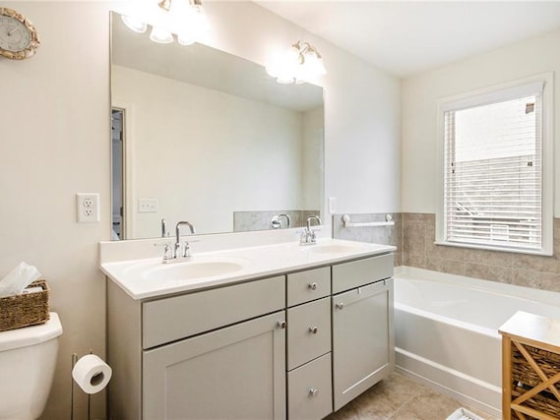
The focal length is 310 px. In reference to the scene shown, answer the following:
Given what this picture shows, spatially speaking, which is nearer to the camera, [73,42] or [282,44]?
[73,42]

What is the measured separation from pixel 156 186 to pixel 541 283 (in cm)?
271

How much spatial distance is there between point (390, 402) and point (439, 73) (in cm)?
267

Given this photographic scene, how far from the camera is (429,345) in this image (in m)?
2.00

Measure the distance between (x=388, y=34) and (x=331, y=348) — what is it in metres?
2.15

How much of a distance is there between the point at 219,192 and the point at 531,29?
95.6 inches

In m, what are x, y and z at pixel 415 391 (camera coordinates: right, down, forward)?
(0.83, 1.12, 1.92)

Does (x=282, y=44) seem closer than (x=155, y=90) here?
No

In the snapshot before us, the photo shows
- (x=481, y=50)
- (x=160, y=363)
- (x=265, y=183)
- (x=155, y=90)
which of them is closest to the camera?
(x=160, y=363)

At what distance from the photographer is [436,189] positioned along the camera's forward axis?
9.32 feet

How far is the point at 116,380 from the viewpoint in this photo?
1.22 m

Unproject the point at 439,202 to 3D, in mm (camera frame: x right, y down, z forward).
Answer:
(1431, -71, 2827)

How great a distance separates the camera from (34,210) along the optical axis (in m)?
1.18

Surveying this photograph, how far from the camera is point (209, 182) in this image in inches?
67.9

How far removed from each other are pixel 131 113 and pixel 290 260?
1035mm

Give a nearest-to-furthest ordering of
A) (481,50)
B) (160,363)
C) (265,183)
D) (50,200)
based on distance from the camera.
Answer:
(160,363), (50,200), (265,183), (481,50)

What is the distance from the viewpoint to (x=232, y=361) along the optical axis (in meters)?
1.15

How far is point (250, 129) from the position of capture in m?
1.93

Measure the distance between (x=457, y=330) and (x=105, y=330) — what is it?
193 cm

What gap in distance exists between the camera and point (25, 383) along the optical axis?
0.94 metres

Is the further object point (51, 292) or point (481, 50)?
point (481, 50)

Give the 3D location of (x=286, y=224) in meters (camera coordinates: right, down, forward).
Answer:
(0.04, 0.10, 2.10)

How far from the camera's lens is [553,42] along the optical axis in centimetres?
224
